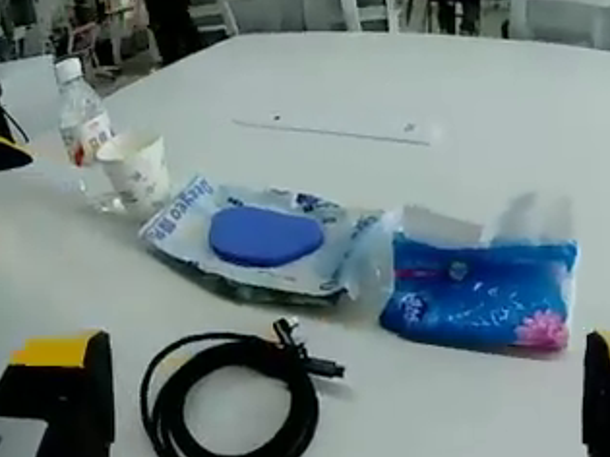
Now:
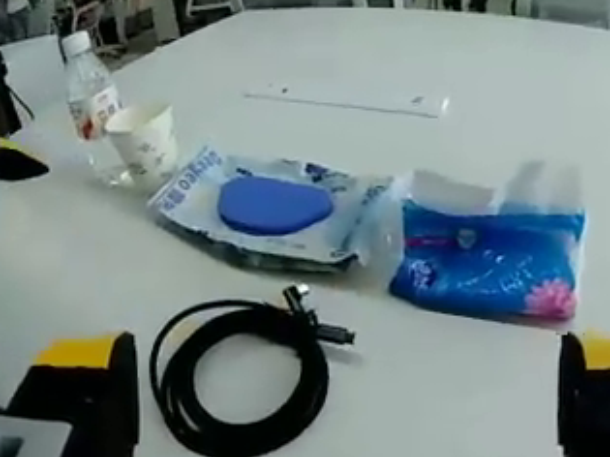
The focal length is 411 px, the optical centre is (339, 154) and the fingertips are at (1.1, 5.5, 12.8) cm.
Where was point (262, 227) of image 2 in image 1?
[252, 258]
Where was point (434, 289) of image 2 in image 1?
[425, 321]
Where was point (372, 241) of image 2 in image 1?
[362, 274]
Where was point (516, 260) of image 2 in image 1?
[507, 292]
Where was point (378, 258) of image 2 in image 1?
[368, 292]
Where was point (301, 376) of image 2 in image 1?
[290, 409]
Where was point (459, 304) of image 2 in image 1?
[450, 337]
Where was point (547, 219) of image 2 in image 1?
[538, 250]
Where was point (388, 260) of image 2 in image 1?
[378, 293]
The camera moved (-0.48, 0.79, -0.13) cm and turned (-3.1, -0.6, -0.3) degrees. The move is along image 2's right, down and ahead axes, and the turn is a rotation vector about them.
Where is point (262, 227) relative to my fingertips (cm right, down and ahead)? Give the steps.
In image 1: (252, 258)
Lens distortion: small
With the camera's turn undone = (252, 258) rotated by (3.1, 0.6, 0.3) degrees = (257, 234)
Shift in y = 234 − 227 = 7 px, too small to triangulate
Depth ≈ 33.6 cm
Right of the camera ≈ -6.5 cm
Down from the camera ≈ 6.2 cm
From the fingertips = (right, down, depth) − fingertips = (-6.5, 6.2, 33.6) − (1.1, 5.5, 12.8) = (-7.6, 0.7, 20.8) cm
Between the fingers? no
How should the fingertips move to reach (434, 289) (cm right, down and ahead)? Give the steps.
In image 1: (425, 321)
Lens distortion: too large to triangulate
Depth ≈ 26.7 cm
Right of the camera ≈ 6.6 cm
Down from the camera ≈ 9.3 cm
From the fingertips = (right, down, depth) − fingertips = (6.6, 9.3, 26.7) − (1.1, 5.5, 12.8) = (5.5, 3.8, 13.9) cm
Between the fingers? no
